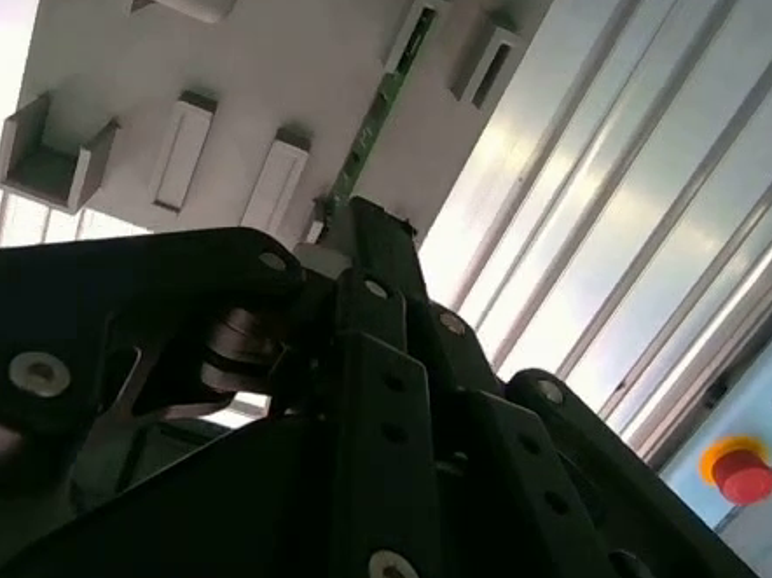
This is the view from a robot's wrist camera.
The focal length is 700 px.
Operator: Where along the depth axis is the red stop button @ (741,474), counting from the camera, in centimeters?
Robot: roughly 36.7 centimeters
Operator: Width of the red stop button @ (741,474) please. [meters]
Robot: roughly 0.031 meters
